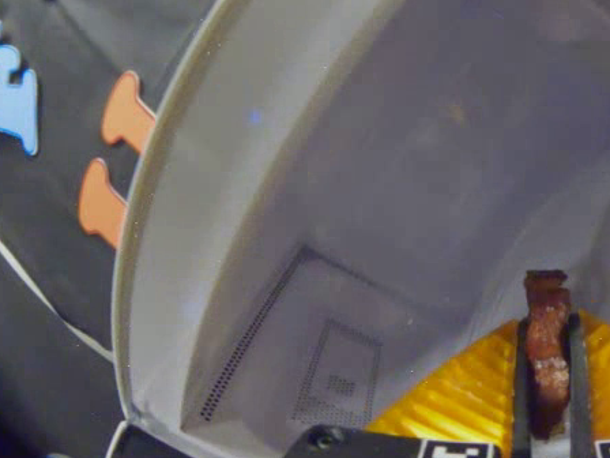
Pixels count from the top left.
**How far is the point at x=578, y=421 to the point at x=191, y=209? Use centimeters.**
Roughly 10.4 centimeters.

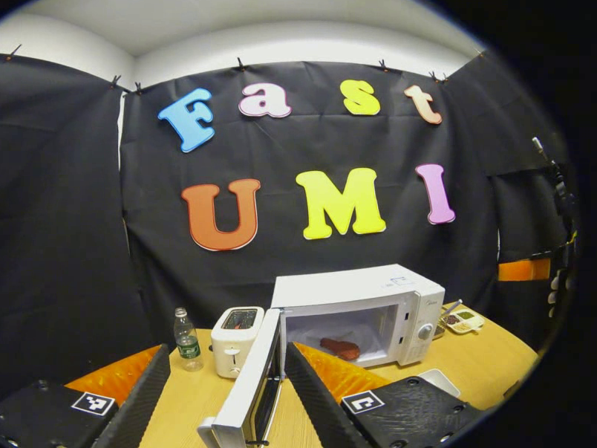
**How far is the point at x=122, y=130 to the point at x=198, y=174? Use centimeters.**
Roughly 44.2 centimeters.

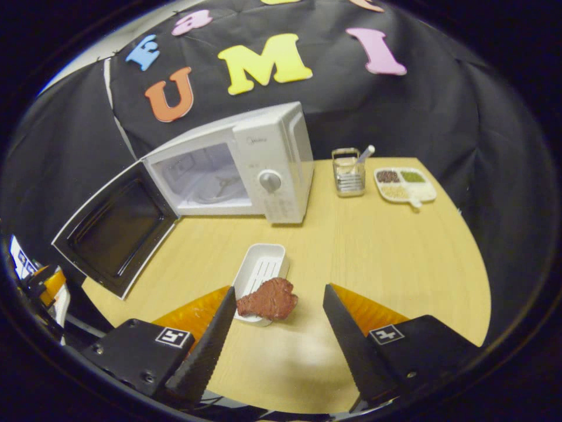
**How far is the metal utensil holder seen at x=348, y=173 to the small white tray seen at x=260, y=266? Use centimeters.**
Roughly 35.6 centimeters.

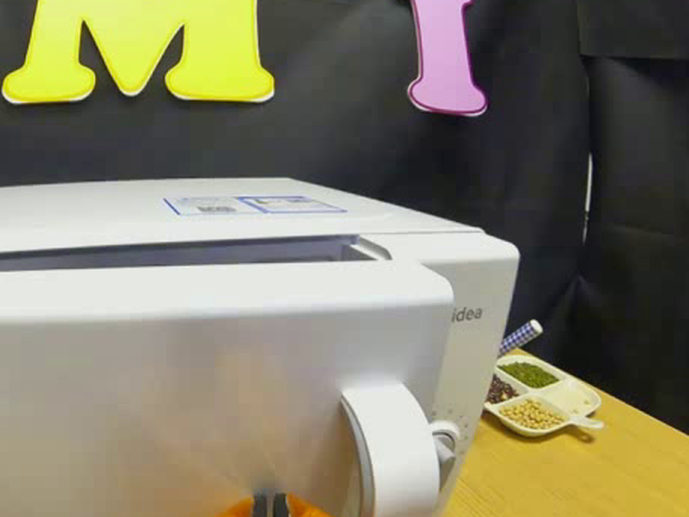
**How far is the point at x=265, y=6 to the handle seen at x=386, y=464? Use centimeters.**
Roughly 65.2 centimeters.

